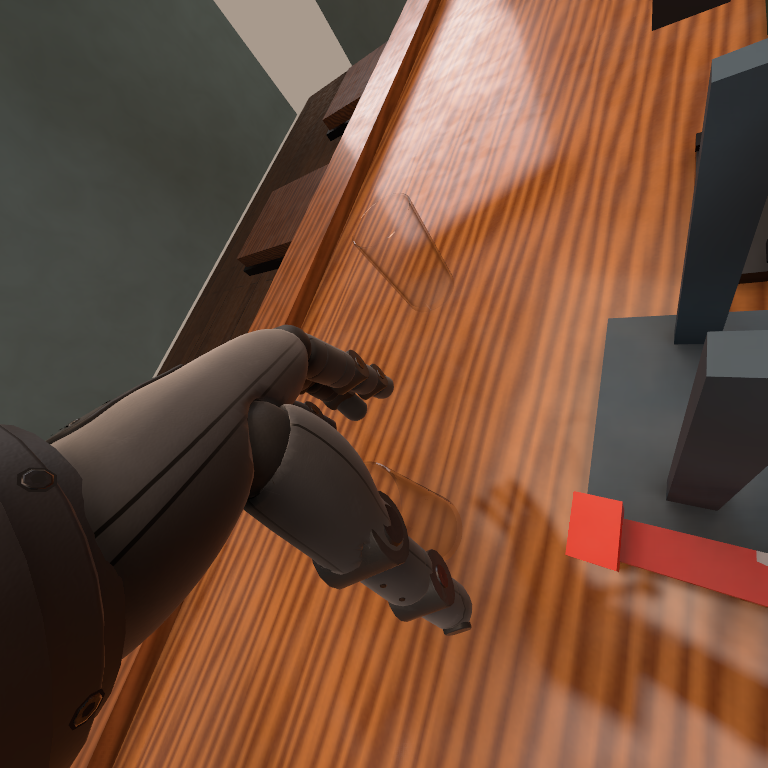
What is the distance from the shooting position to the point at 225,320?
311.9cm

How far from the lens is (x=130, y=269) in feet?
10.907

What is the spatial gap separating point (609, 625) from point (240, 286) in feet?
11.678

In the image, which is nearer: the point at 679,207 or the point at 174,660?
the point at 679,207

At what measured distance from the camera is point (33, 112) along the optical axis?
9.066 feet

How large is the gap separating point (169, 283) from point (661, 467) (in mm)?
4298

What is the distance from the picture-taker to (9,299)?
106.91 inches

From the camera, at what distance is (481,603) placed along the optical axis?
10.50 inches

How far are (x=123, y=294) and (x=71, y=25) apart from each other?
2213mm

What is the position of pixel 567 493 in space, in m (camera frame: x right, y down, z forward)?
(0.142, 0.085, 0.266)

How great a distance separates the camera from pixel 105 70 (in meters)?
3.099

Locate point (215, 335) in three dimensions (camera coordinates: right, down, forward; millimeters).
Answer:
(-1518, -437, 3100)

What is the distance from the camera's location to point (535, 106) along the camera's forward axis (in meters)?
0.485

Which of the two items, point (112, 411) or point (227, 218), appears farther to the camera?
point (227, 218)

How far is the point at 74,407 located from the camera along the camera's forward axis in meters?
3.056

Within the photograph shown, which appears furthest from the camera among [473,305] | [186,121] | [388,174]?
[186,121]

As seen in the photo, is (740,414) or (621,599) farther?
(621,599)

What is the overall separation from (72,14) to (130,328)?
262.7 cm

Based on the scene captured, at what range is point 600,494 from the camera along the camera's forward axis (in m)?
0.223

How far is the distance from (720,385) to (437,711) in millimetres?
298

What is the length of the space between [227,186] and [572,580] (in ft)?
16.088

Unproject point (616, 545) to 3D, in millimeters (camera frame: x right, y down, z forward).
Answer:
(104, 72, 154)

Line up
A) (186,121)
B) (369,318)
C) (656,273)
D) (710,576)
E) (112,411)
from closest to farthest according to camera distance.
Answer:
(112,411), (710,576), (656,273), (369,318), (186,121)
